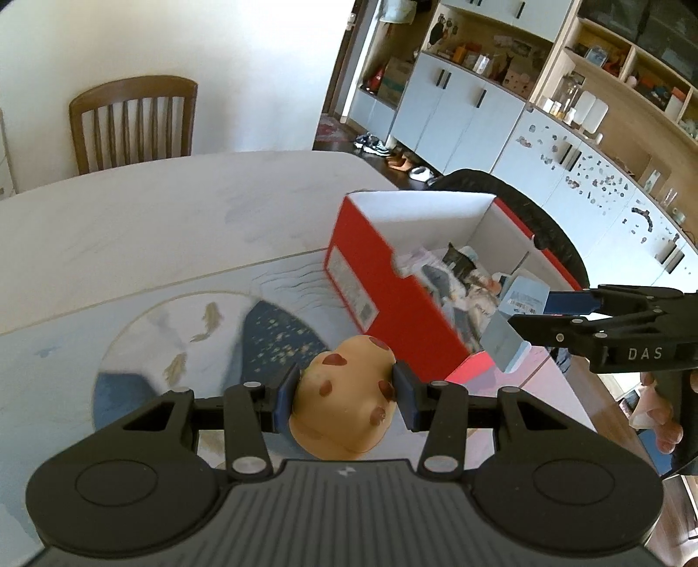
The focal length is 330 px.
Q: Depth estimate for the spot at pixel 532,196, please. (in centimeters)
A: Around 171.0 cm
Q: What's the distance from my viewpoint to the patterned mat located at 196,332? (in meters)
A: Around 0.300 m
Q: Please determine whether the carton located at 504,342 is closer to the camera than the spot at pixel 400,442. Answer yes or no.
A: Yes
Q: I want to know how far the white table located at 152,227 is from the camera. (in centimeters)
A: Around 37.4 cm
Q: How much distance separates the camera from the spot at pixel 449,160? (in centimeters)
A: Around 214.6 cm
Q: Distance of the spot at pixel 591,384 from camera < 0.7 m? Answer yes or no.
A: No
